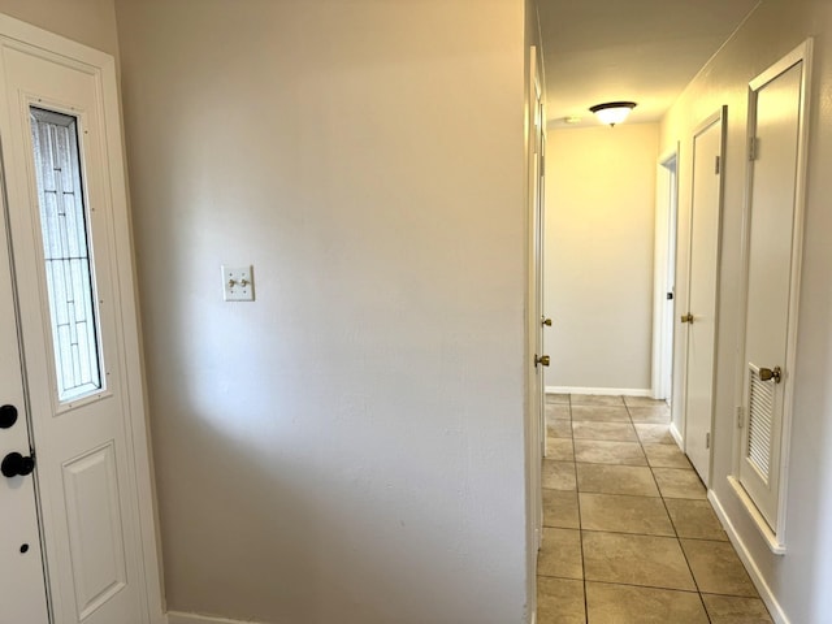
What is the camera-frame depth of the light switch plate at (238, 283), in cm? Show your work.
Edges: (238, 266), (238, 301)
Physical size across the line of sight: about 11.8 cm
Apparent size = 301 - 266 = 35 px
Focal length: about 570 px
Distance from the camera = focal length * physical size / apparent size = 570 * 11.8 / 35 = 192.2 cm
